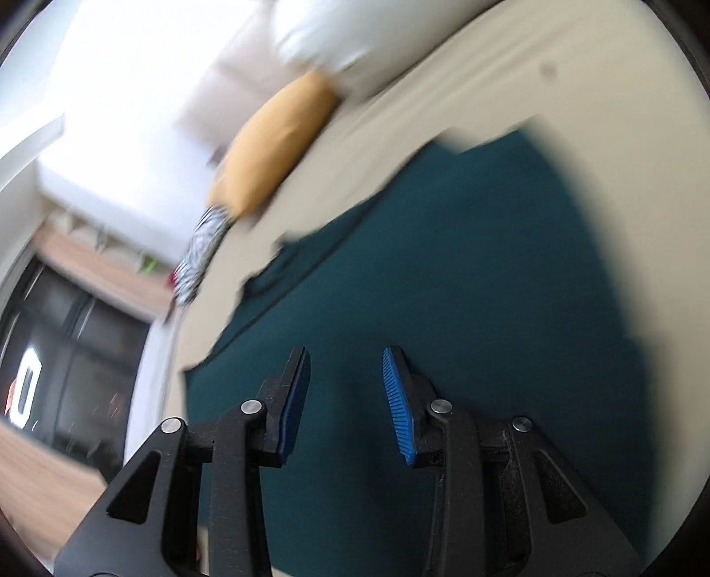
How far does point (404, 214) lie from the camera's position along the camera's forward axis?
0.519ft

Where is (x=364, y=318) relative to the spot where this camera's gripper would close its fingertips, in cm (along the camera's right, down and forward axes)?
(0.7, -2.0, 1.9)

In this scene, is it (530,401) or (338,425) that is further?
(338,425)

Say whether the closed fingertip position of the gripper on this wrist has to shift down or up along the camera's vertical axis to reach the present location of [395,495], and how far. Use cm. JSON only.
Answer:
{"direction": "down", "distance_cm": 4.8}

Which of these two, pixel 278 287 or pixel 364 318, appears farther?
pixel 278 287

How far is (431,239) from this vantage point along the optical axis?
13.6 cm

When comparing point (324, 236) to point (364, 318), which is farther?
point (324, 236)

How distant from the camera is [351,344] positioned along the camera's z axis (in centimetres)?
14.5

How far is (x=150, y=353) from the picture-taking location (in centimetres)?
195.6

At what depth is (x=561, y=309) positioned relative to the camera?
0.253 ft

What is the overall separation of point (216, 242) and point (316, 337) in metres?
0.61

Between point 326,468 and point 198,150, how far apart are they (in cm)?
210.3

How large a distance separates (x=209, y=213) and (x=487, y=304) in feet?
2.48

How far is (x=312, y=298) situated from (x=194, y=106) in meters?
1.78

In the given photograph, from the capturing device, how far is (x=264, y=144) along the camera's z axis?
0.39m

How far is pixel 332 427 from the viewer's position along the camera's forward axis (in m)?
0.13

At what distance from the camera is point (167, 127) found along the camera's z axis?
1383mm

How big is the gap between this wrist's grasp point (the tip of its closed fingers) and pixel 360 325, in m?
0.03

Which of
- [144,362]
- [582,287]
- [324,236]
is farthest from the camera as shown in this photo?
[144,362]

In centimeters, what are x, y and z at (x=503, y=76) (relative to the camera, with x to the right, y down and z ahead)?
(10.9, -14.9, 12.7)

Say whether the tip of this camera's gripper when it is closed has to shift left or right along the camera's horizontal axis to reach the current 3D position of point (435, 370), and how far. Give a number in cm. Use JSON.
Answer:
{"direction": "right", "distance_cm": 3.4}

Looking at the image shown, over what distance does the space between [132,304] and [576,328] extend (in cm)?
272.2

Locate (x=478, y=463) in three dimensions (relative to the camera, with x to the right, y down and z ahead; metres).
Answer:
(0.032, 0.044, 0.052)

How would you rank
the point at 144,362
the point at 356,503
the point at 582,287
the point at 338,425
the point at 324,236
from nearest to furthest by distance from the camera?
the point at 582,287 → the point at 356,503 → the point at 338,425 → the point at 324,236 → the point at 144,362

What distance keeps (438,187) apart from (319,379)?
0.422ft

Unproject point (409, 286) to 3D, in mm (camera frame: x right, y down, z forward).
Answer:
(30, -1, 136)

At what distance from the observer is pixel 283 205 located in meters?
0.35
